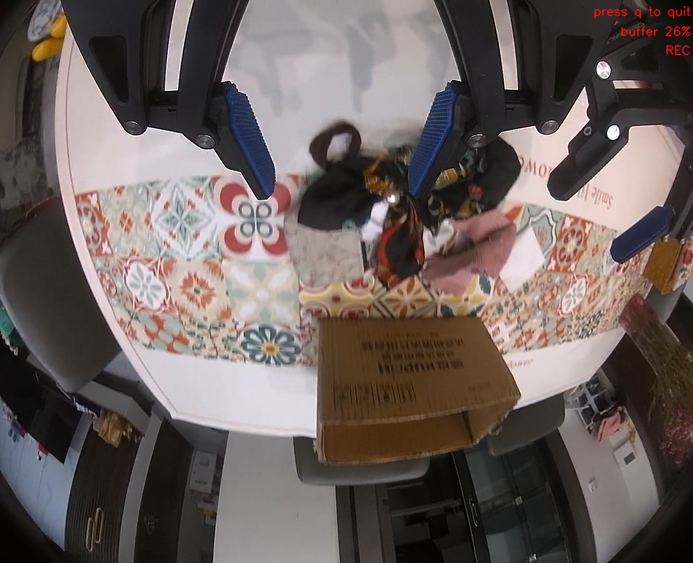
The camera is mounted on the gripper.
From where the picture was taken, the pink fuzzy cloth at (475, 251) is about 26.0 centimeters away.
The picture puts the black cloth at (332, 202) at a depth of 22.4 centimeters.
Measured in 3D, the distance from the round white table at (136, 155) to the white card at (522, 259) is 49.8 centimeters.
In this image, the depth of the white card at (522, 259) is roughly 30.5 centimeters.
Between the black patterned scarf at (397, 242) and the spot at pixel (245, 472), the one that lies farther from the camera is the spot at pixel (245, 472).
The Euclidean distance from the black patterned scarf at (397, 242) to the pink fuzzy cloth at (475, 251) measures 8.9 centimeters.
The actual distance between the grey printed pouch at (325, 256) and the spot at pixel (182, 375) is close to 38.8 centimeters.
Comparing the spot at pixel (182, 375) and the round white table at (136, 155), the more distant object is the spot at pixel (182, 375).
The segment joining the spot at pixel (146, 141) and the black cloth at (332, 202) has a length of 21.9 centimeters.
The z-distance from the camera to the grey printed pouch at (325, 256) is 27.4 centimeters.
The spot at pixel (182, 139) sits 21.5 centimeters from the camera.
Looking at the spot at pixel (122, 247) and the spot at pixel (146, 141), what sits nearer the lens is the spot at pixel (146, 141).
